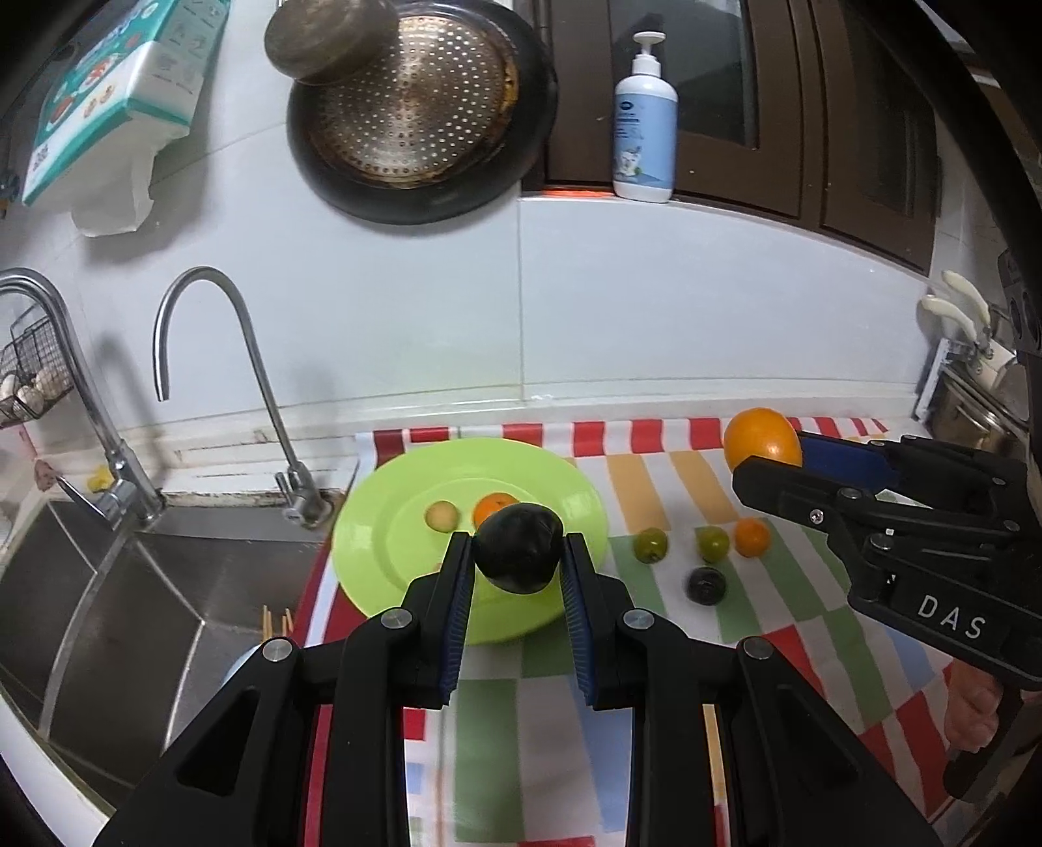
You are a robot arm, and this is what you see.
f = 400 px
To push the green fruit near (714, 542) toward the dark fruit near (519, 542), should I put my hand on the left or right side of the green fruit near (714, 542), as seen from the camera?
right
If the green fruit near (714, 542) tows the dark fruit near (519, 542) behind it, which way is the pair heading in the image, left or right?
right
